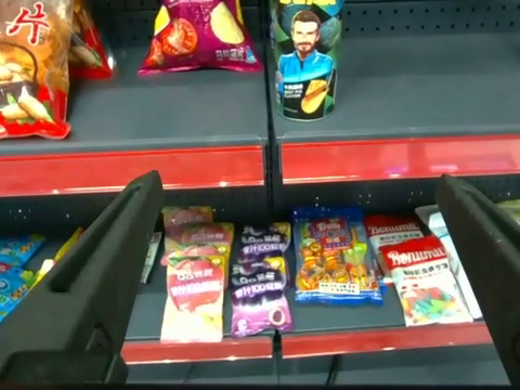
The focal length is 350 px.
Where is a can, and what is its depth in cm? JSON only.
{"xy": [304, 20], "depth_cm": 31.1}
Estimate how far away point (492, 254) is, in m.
0.09
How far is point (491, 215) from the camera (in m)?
0.10
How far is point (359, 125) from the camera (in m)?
0.36
